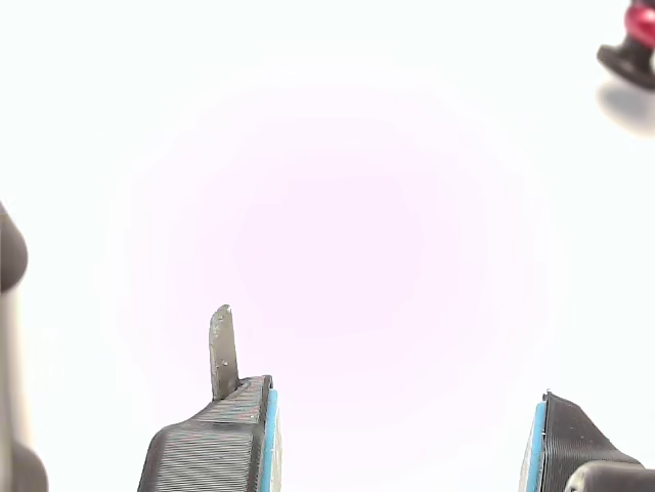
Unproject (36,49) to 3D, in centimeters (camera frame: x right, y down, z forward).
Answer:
(-16.5, -11.6, 33.4)

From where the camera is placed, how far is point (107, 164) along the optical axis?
0.30 metres

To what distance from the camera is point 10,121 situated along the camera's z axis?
311 mm

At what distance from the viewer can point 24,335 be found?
26.1 centimetres

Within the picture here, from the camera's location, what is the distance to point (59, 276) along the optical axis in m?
0.28

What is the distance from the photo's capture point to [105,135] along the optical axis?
0.31m

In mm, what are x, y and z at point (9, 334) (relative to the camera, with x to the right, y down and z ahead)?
(-136, 30, 261)

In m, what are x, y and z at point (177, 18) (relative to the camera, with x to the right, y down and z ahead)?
(-0.086, -0.130, 0.346)

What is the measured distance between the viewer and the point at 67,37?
338 mm

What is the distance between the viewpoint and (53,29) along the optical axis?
34.1 centimetres

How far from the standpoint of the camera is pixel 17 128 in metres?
0.31

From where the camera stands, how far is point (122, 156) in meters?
0.30
